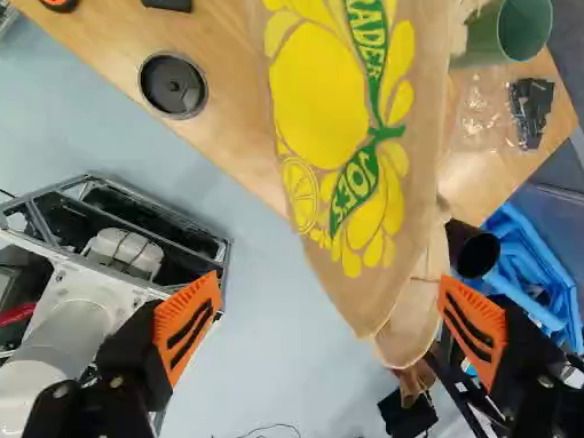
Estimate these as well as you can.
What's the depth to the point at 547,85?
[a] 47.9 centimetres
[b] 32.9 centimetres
[a]
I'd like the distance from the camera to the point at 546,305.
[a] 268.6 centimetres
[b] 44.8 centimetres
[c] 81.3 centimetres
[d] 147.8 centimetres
[d]
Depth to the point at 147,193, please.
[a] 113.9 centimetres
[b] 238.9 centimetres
[a]
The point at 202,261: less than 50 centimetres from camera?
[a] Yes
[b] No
[b]
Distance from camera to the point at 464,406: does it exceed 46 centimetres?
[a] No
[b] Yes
[b]
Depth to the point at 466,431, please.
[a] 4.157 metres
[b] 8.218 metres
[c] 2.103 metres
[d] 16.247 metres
[c]
